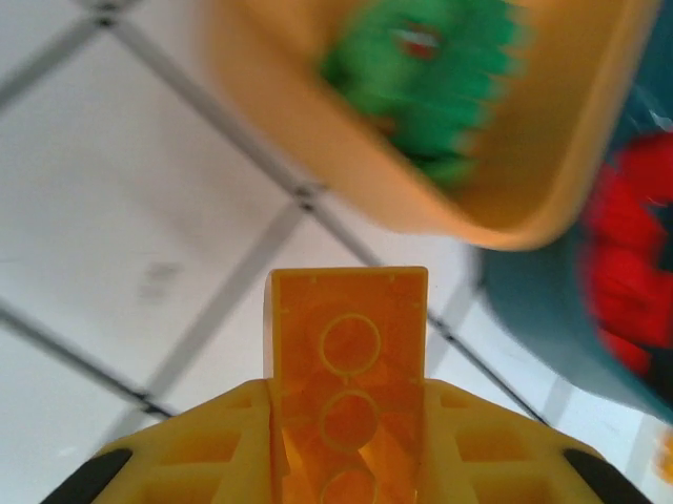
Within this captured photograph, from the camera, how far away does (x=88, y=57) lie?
14.7cm

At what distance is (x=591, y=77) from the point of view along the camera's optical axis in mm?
183

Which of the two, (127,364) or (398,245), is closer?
(127,364)

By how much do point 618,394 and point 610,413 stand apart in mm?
97

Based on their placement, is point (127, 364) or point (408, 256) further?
point (408, 256)

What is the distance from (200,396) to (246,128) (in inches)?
4.26

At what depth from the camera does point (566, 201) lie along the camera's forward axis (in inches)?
6.34

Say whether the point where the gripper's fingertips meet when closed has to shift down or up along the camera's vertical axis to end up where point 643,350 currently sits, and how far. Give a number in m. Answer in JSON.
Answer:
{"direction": "down", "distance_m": 0.022}

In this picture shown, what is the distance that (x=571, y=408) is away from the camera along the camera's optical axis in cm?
26.1

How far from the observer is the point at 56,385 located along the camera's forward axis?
0.137 metres

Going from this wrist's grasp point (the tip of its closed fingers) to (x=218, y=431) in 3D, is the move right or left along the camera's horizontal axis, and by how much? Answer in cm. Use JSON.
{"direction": "left", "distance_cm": 2.1}

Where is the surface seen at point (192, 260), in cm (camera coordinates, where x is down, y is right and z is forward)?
(0.3, -5.4, 16.0)

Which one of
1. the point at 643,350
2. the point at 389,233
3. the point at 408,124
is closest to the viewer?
the point at 408,124

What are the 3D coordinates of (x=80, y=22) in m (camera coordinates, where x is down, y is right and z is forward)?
(-0.082, -0.090, 0.146)

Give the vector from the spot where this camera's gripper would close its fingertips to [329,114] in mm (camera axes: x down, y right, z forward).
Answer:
(-73, -3, 21)

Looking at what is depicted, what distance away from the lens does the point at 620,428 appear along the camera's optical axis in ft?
0.932

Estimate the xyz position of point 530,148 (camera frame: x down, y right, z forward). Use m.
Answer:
(-0.047, 0.088, 0.185)

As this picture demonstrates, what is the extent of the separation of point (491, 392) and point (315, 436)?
18.7cm

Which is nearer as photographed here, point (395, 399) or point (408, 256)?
point (395, 399)

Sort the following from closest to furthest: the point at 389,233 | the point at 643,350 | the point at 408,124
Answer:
the point at 408,124 < the point at 389,233 < the point at 643,350

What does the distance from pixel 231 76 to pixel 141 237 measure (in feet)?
0.217

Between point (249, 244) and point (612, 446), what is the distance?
282 mm

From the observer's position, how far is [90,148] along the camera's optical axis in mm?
146

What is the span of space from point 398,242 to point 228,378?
0.329ft

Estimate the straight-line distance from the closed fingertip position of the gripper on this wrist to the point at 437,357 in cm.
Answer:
13.1

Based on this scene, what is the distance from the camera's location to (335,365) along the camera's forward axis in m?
0.073

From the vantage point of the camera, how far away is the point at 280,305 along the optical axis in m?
0.074
